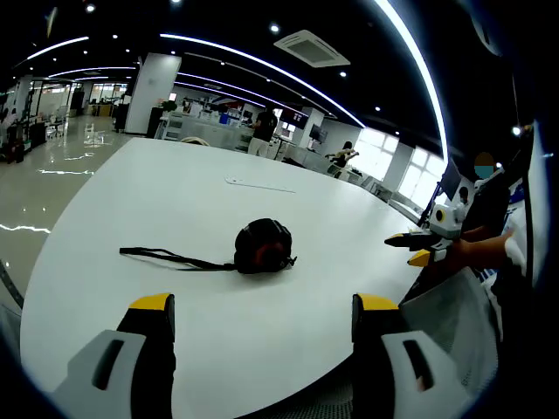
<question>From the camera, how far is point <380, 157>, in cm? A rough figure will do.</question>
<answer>Maybe 529 cm.</answer>
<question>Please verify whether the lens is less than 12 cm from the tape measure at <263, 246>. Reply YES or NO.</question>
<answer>NO.</answer>
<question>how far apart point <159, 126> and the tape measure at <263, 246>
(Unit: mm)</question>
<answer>Somewhere around 3431 mm.</answer>
